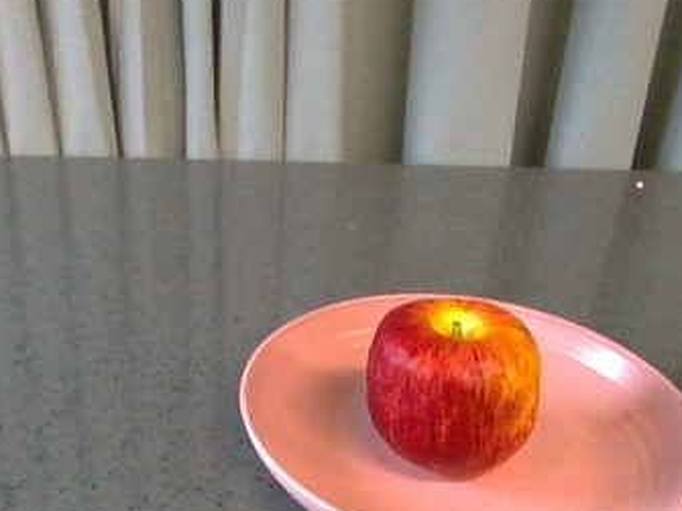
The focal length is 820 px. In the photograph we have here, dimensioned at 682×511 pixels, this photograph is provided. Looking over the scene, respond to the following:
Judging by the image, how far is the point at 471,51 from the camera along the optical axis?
0.715 metres

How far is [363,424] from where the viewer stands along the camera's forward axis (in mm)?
370

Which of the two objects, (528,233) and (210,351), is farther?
(528,233)

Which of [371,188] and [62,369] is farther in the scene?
[371,188]

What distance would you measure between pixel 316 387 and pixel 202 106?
15.59 inches

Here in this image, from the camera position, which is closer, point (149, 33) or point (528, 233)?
point (528, 233)

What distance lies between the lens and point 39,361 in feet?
1.331

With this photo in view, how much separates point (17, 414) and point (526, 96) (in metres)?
0.550

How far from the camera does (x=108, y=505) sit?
31.0 centimetres

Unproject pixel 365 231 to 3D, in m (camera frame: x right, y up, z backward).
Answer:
(0.017, 0.017, -0.605)

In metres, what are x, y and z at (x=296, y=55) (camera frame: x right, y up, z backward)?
(-0.039, 0.166, -0.703)

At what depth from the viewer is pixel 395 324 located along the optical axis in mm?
331

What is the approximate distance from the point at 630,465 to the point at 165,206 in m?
0.398

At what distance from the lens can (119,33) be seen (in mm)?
682

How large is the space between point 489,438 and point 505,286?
0.227 metres

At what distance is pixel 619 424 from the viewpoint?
372 millimetres

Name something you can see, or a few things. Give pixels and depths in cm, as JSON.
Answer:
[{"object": "plate", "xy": [601, 461], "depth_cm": 35.5}, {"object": "apple", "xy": [457, 385], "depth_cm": 30.5}]

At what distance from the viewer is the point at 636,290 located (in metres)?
0.540
